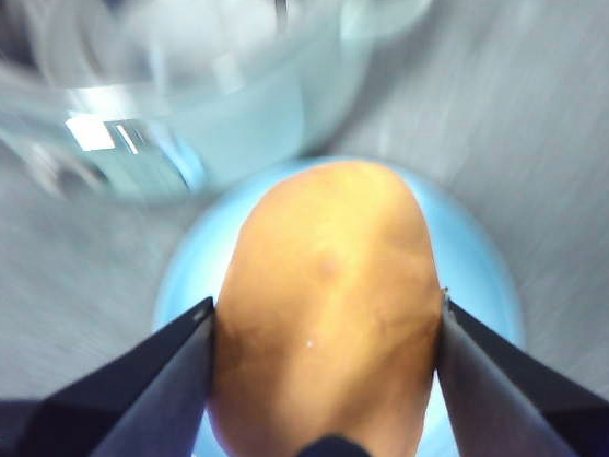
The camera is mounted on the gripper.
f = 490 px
farther-by pixel (x=33, y=330) vs pixel (x=399, y=434): 21.0 centimeters
measured depth of pixel (x=375, y=206): 11.4 centimeters
pixel (x=95, y=51) vs pixel (x=294, y=419) nearer: Pixel (x=294, y=419)
range to pixel (x=550, y=289): 29.7 centimeters
pixel (x=584, y=238) camera depth: 30.2 centimeters
Euclidean pixel (x=375, y=206)–pixel (x=399, y=434): 5.0 centimeters
